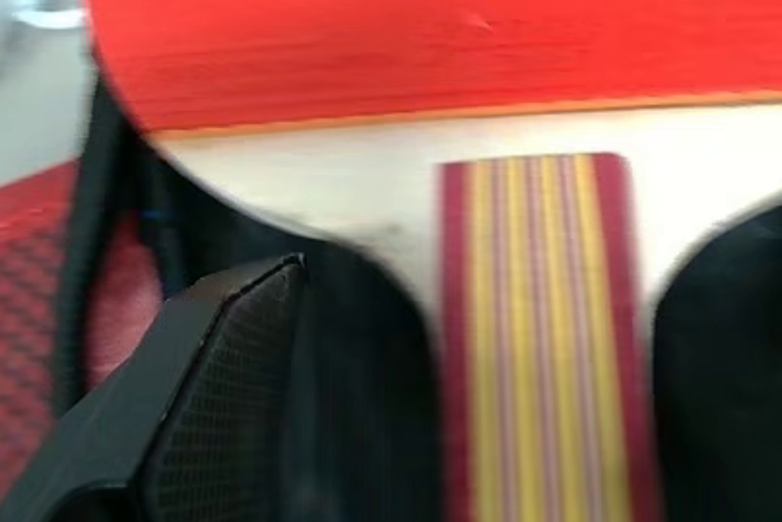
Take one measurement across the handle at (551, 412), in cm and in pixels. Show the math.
Physical size ≈ 2.5 cm
Opposite edges: (445, 414), (645, 412)
Size in the image = √((645 - 445)² + (414 - 412)²) = 200 px
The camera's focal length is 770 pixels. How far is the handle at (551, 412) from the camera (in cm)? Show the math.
Depth = focal length × physical size / size in the image = 770 × 2.5 / 200 = 9.6 cm
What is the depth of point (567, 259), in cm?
10.3
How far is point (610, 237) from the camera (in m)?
0.10
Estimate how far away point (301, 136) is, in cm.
11.5
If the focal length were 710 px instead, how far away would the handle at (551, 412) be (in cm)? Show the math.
Depth = focal length × physical size / size in the image = 710 × 2.5 / 200 = 8.9 cm
